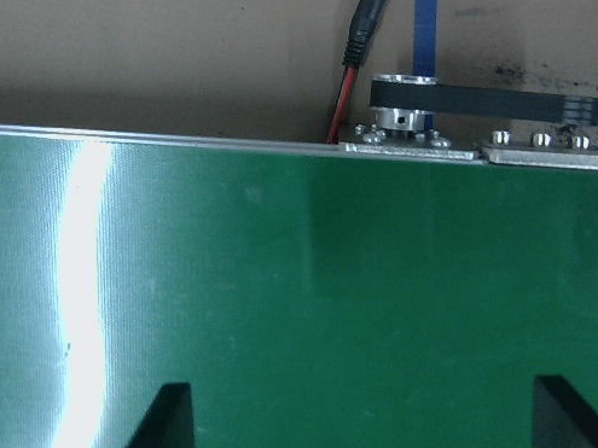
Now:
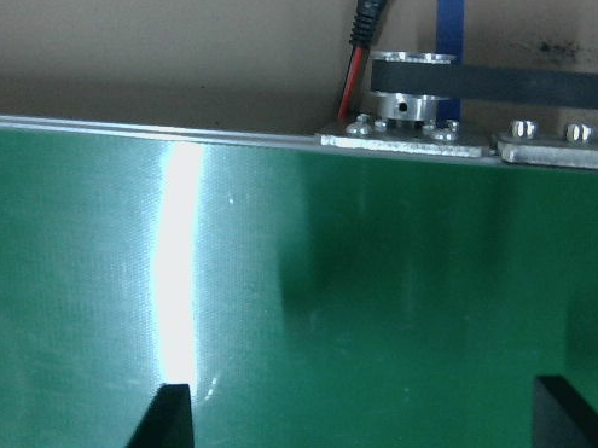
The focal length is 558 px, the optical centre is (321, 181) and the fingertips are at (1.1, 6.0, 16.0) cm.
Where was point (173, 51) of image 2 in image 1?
[181, 68]
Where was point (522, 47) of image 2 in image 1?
[482, 70]
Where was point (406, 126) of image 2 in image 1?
[400, 135]
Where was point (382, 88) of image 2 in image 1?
[382, 104]
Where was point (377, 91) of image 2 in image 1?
[376, 106]
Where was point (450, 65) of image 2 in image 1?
[435, 86]
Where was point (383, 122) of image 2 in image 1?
[383, 132]
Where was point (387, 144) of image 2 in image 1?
[399, 150]
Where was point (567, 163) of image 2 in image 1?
[538, 163]
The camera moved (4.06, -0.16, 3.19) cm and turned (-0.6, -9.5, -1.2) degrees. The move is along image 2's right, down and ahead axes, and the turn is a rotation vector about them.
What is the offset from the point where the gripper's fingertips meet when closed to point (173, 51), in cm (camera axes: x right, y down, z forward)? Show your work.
Match in image 1: (181, 68)
Lens distortion: small
With the camera's turn undone = (181, 68) rotated by (0.6, 9.5, 1.2) degrees = (278, 63)
Disparity in x = 278 - 173 = 105 px
Pixels from centre = 278 - 321 = -43 px
Depth = (focal length * move right - pixels from centre * move ahead) / disparity = (558 * 4.06 - (-43) * 3.19) / 105 = (2265.48 - (-137.17)) / 105 = 2402.65 / 105 = 22.9 cm
Right of the camera = (x - centre x) * depth / focal length = (173 - 321) * 22.9 / 558 = -6.1 cm
Down from the camera = (y - centre y) * depth / focal length = (51 - 181) * 22.9 / 558 = -5.3 cm
From the fingertips = (right, down, depth) - fingertips = (-6.1, -5.3, 22.9) - (1.1, 6.0, 16.0) = (-7.2, -11.3, 6.9) cm
Between the fingers? no
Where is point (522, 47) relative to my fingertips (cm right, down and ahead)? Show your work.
Match in image 1: (482, 70)
Lens distortion: small
With the camera's turn undone = (482, 70) rotated by (0.6, 9.5, 1.2) degrees = (591, 61)
Disparity in x = 591 - 522 = 69 px
Pixels from centre = 591 - 321 = 270 px
Depth = (focal length * move right - pixels from centre * move ahead) / disparity = (558 * 4.06 - 270 * 3.19) / 69 = (2265.48 - 861.3) / 69 = 1404.18 / 69 = 20.4 cm
Right of the camera = (x - centre x) * depth / focal length = (522 - 321) * 20.4 / 558 = 7.3 cm
Down from the camera = (y - centre y) * depth / focal length = (47 - 181) * 20.4 / 558 = -4.9 cm
From the fingertips = (right, down, depth) - fingertips = (7.3, -4.9, 20.4) - (1.1, 6.0, 16.0) = (6.2, -10.9, 4.4) cm
Between the fingers? no
